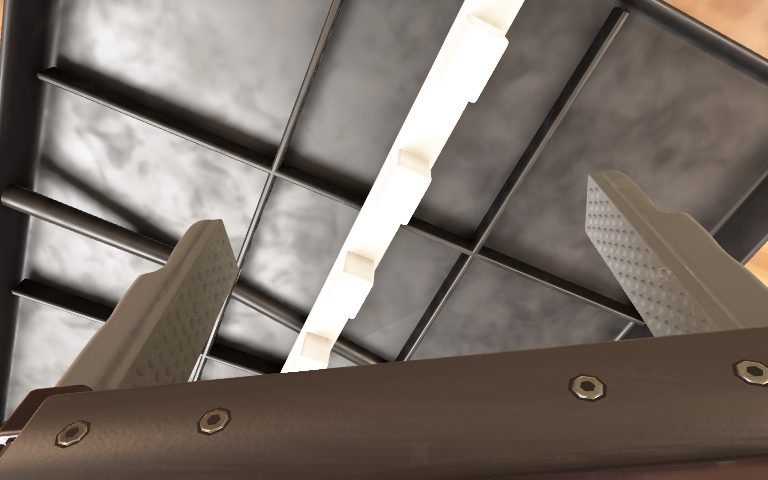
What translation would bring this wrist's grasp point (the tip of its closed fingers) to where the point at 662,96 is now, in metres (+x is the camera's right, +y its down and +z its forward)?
(0.174, -0.088, 0.176)

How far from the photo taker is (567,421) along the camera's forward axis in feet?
0.21

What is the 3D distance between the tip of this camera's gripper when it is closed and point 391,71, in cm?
20.0

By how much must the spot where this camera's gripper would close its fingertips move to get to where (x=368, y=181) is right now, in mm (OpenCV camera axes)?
(-17, -37, 209)

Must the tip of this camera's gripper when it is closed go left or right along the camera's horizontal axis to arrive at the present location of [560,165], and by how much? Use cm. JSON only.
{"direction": "right", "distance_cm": 11.7}

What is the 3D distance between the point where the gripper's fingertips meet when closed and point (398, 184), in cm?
14.3

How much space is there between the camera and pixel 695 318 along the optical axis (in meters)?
0.10

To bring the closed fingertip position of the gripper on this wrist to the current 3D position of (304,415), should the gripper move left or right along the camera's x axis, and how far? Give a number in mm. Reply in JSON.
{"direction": "left", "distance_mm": 17}

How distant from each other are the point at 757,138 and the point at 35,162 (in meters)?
0.50

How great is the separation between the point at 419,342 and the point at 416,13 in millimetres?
244

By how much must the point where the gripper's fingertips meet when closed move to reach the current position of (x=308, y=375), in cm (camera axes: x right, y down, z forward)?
(-1.7, 2.5, -8.6)

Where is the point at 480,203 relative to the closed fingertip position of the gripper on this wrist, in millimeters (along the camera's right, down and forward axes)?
(64, -22, 217)

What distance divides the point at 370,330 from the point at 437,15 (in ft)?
0.82

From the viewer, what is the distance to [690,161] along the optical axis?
0.36 metres

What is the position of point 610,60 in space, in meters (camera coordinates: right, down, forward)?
(0.142, -0.113, 0.329)

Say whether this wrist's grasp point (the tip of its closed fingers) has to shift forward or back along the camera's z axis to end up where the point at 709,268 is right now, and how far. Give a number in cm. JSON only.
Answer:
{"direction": "back", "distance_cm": 5.8}

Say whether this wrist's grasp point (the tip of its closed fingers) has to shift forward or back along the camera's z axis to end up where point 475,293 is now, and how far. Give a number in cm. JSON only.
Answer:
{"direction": "forward", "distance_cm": 25.6}

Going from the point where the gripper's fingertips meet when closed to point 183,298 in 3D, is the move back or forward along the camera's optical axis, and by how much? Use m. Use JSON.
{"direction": "back", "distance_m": 0.033}

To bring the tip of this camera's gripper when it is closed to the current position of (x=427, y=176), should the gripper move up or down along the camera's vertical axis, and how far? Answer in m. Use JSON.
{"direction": "up", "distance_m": 0.032}

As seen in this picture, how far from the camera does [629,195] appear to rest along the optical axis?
0.451ft
